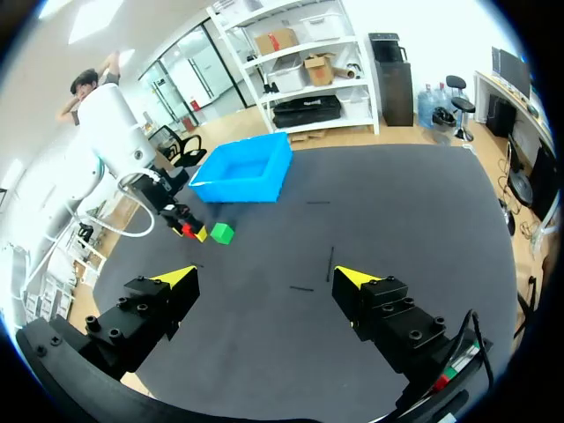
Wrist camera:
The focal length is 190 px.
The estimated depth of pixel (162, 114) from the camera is 3599 millimetres.
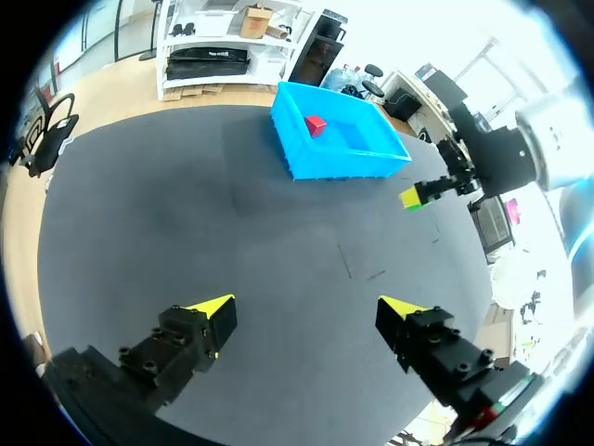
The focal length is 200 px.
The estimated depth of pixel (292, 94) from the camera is 280 millimetres.
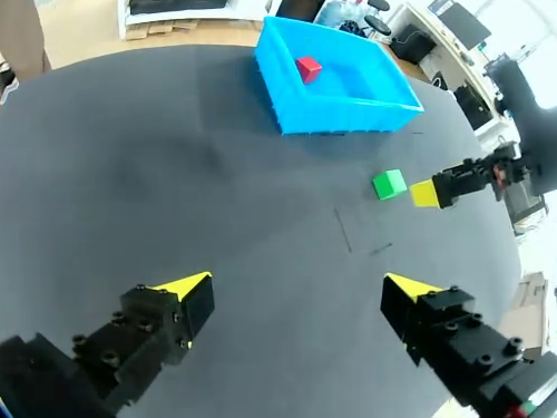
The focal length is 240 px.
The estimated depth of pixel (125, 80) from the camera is 223 millimetres.
